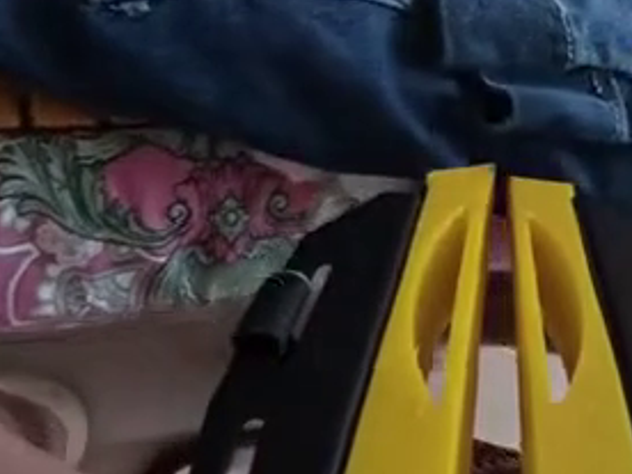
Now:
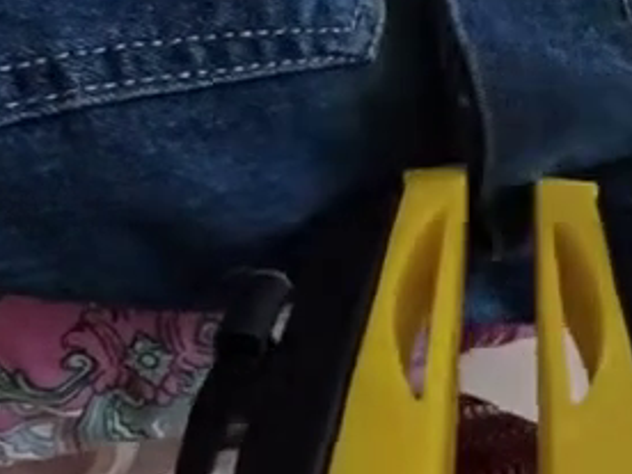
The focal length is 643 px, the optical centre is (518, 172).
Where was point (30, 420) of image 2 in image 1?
[120, 265]
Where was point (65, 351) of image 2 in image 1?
[171, 200]
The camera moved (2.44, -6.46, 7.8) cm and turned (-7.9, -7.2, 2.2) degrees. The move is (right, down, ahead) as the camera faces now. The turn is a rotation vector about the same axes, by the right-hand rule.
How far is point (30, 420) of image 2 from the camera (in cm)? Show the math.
In image 1: (120, 265)
Lens distortion: too large to triangulate
Depth by eye ≈ 14.6 cm
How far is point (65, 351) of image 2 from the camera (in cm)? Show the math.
In image 1: (171, 200)
Lens distortion: too large to triangulate
Depth by eye ≈ 14.2 cm
